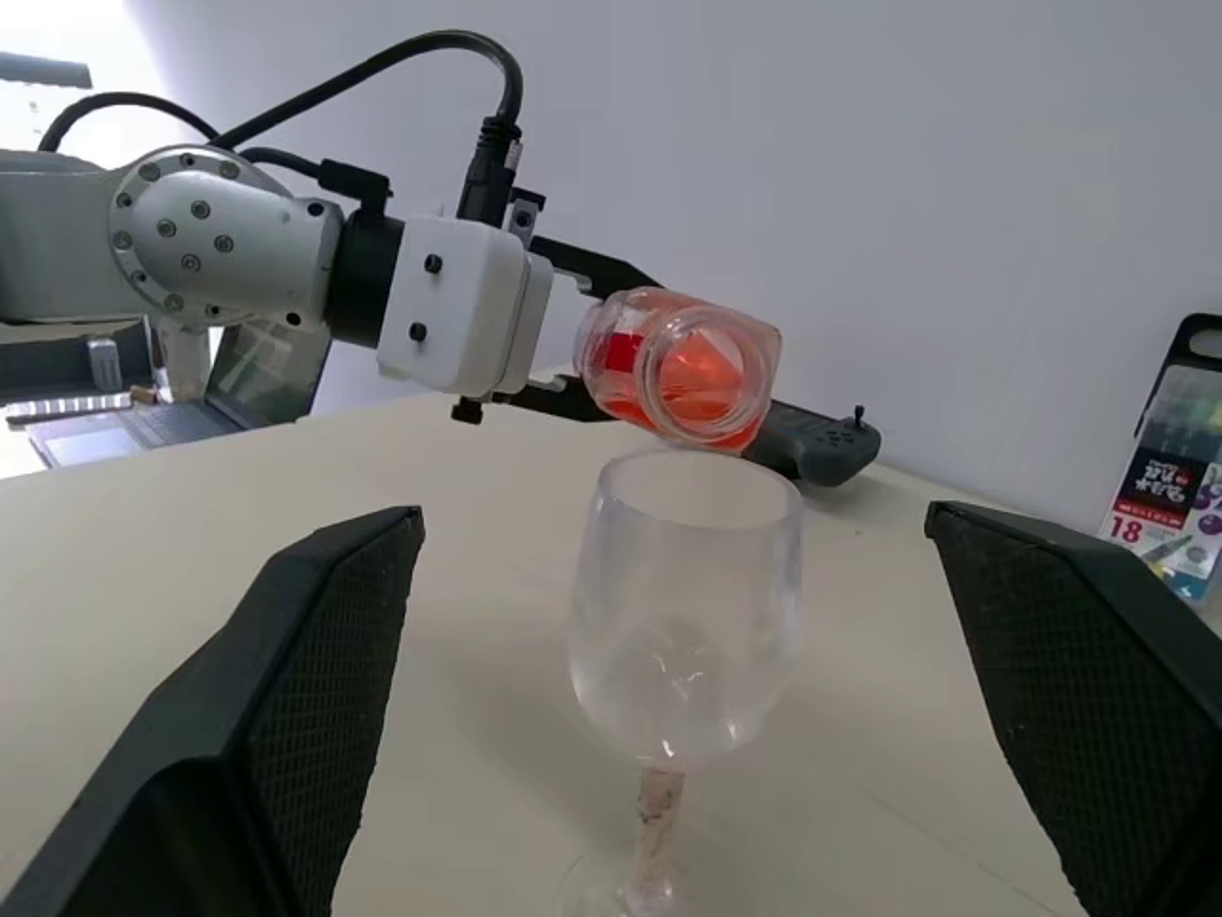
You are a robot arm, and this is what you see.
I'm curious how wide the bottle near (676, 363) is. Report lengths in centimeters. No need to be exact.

5 cm.

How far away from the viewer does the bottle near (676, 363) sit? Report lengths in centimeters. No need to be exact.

24 cm.

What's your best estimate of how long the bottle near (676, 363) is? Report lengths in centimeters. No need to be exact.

7 cm.

